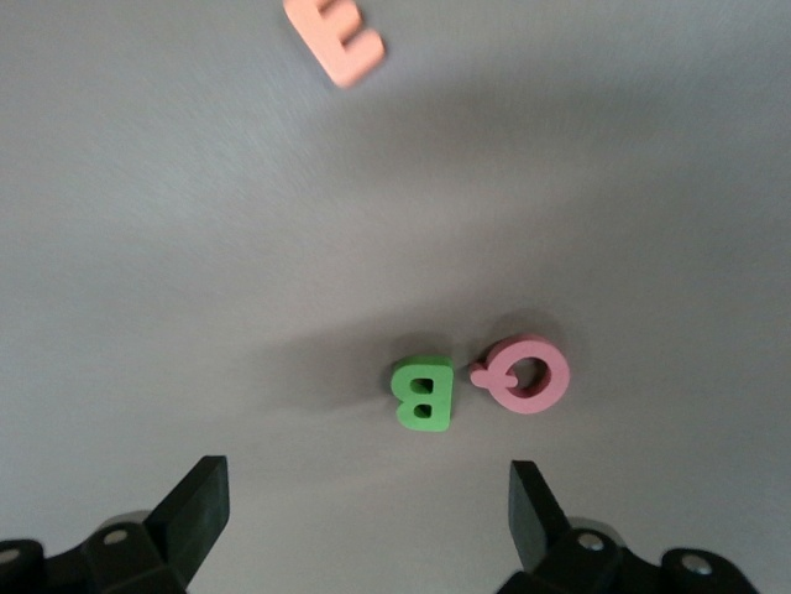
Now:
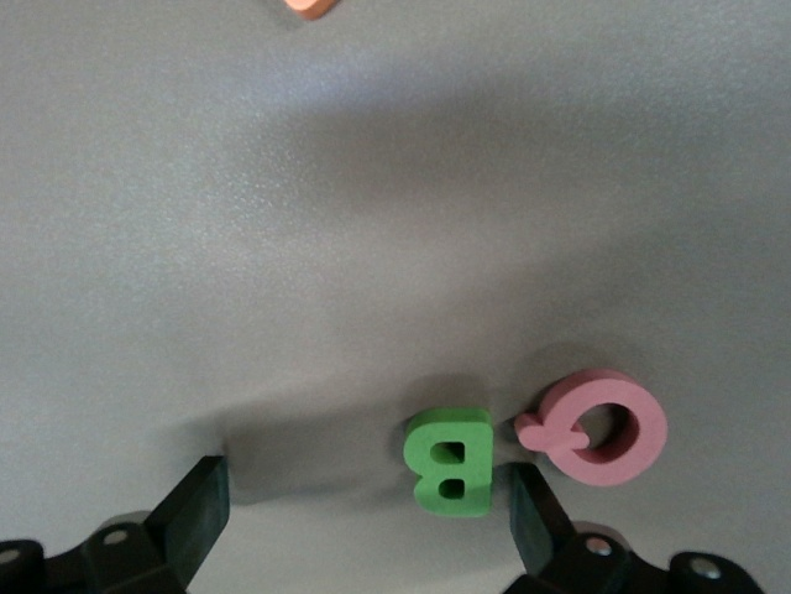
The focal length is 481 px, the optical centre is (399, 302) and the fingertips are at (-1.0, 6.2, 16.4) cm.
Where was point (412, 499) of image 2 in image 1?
[394, 416]
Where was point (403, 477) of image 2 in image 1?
[389, 401]
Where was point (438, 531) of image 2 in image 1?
[411, 439]
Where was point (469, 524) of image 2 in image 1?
[432, 435]
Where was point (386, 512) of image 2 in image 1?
[375, 426]
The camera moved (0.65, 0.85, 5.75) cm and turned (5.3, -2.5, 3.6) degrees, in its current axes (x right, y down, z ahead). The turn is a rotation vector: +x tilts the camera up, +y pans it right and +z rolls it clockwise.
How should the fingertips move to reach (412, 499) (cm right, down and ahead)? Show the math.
In image 1: (394, 416)
Lens distortion: small
Corrected for the turn = (394, 416) rotated by (-5.3, 2.5, -3.6) degrees = (424, 464)
Shift in y = 464 − 499 = -35 px
Pixels from centre = 464 − 302 = 162 px
Depth = (focal length × move down − pixels from centre × move ahead) / shift = (481 × 0.85 − 162 × 5.75) / (-35) = (408.85 − 931.5) / (-35) = -522.65 / (-35) = 14.9 cm
Right of the camera = (x − centre x) × depth / focal length = (412 − 399) × 14.9 / 481 = 0.4 cm
Down from the camera = (y − centre y) × depth / focal length = (499 − 302) × 14.9 / 481 = 6.1 cm
Offset = (right, down, depth) − fingertips = (0.4, 6.1, 14.9) − (-1.0, 6.2, 16.4) = (1.4, -0.1, -1.5) cm
Would closing now pinch that exact spot? yes
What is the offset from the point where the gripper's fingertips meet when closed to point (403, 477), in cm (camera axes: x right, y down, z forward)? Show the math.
In image 1: (389, 401)
Lens distortion: small
Corrected for the turn = (389, 401) rotated by (-5.3, 2.5, -3.6) degrees = (418, 448)
Shift in y = 448 − 477 = -29 px
Pixels from centre = 448 − 302 = 146 px
Depth = (focal length × move down − pixels from centre × move ahead) / shift = (481 × 0.85 − 146 × 5.75) / (-29) = (408.85 − 839.5) / (-29) = -430.65 / (-29) = 14.8 cm
Right of the camera = (x − centre x) × depth / focal length = (403 − 399) × 14.8 / 481 = 0.1 cm
Down from the camera = (y − centre y) × depth / focal length = (477 − 302) × 14.8 / 481 = 5.4 cm
Offset = (right, down, depth) − fingertips = (0.1, 5.4, 14.8) − (-1.0, 6.2, 16.4) = (1.1, -0.8, -1.6) cm
Would closing now pinch that exact spot? yes
